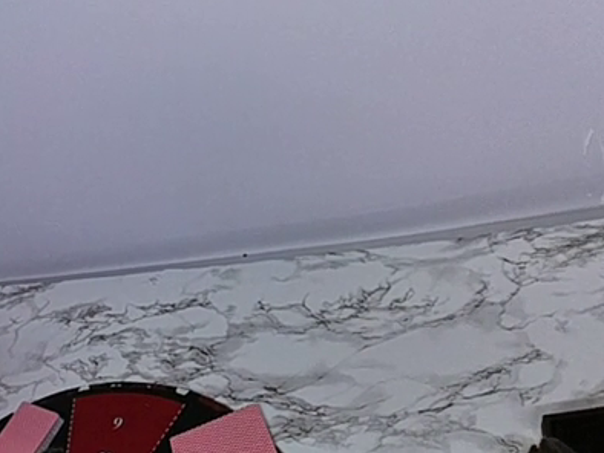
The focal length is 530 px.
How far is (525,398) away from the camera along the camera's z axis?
0.409 m

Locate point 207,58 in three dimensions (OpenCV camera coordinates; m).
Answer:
(-0.098, -0.175, 0.529)

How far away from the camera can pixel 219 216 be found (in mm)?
656

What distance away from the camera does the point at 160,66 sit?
53.9cm

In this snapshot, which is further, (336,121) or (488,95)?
(336,121)

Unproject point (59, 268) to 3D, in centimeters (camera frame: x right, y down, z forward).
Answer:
(-36.7, 6.5, 74.2)

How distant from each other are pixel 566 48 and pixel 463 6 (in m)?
0.117

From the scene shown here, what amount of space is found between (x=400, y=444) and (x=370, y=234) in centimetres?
28.0

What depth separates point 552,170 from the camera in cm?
56.0

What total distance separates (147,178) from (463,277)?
38.9 cm

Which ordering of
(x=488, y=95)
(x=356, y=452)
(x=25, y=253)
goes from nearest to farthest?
(x=356, y=452)
(x=488, y=95)
(x=25, y=253)

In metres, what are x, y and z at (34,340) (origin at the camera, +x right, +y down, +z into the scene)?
(-0.354, 0.153, 0.631)

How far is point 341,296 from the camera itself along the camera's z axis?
0.569m

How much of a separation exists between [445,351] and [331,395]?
11.3cm

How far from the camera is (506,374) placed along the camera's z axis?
434mm

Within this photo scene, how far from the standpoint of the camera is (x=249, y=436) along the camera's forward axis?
0.448 meters

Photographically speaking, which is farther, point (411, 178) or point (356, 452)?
point (411, 178)

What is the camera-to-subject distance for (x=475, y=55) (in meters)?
0.493

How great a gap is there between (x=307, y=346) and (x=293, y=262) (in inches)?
5.35

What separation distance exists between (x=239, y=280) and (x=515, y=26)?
421 mm

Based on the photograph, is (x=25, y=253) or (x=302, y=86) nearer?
(x=302, y=86)

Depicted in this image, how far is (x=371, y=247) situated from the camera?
62.0 cm

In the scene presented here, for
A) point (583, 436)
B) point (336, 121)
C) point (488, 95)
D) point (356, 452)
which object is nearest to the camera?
point (583, 436)
